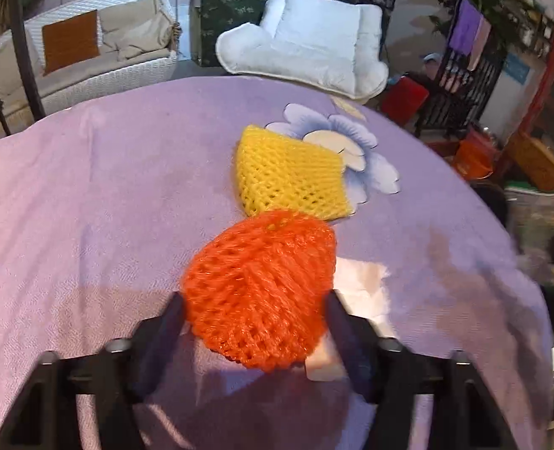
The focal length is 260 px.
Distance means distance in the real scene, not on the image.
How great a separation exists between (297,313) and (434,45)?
8.973 ft

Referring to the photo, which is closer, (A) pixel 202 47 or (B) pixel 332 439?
(B) pixel 332 439

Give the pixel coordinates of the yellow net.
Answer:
[290, 173]

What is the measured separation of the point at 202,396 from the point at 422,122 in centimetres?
165.1

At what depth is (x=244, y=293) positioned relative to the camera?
11.2cm

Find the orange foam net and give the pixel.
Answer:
(260, 286)

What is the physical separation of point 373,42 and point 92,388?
1.83 m

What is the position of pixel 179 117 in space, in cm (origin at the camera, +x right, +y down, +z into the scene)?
(-9.6, -10.9, 23.0)

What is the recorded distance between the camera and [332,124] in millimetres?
261

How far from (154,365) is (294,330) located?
6.1 centimetres

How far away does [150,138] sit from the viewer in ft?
0.69

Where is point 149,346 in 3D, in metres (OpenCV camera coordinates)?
(-0.040, 0.039, 0.070)

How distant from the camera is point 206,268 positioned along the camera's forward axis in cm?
12.3

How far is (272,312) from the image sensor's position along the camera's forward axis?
10.7 cm

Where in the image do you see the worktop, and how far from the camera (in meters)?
(85, 197), 0.163 meters

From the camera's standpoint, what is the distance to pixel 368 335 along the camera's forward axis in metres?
0.08

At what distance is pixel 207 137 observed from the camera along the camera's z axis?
0.22 m

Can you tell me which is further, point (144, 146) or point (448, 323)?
point (144, 146)

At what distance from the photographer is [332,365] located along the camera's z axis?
0.12 metres

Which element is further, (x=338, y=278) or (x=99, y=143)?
(x=99, y=143)
